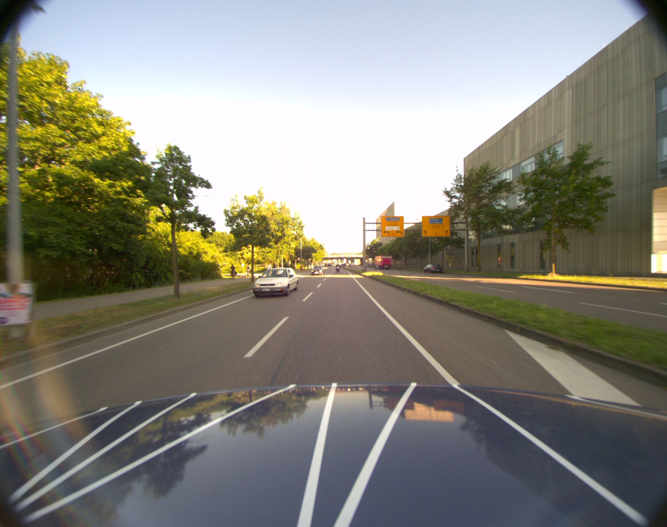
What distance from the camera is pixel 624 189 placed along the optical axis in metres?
20.7

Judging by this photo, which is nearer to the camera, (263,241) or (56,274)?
(56,274)

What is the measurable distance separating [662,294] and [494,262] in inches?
1050

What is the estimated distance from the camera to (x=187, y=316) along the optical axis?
8.01 meters

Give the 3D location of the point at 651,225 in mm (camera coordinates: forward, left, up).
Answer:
(19049, -25760, 3295)

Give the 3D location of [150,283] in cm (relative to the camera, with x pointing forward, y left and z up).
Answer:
(2210, 1735, -168)

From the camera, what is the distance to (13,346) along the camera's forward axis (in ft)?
16.2

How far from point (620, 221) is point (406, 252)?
38505 mm

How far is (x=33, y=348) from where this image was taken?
4.79 metres

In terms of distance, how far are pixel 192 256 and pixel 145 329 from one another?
24.8 meters

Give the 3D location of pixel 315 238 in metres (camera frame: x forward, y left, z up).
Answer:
(79.25, 6.65, 9.44)

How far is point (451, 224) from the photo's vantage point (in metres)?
39.6

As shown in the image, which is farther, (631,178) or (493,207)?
(493,207)

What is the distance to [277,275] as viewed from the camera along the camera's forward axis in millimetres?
14730

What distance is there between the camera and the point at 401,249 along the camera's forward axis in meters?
59.3

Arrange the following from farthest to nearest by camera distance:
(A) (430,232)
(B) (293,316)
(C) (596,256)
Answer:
1. (A) (430,232)
2. (C) (596,256)
3. (B) (293,316)

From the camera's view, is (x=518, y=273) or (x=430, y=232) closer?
(x=518, y=273)

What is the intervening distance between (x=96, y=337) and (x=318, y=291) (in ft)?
32.1

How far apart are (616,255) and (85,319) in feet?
119

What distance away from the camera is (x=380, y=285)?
55.2ft

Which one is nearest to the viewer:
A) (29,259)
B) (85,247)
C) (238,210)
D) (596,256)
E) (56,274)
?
(29,259)

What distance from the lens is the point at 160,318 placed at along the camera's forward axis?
24.0 ft

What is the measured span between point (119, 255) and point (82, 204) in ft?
10.3
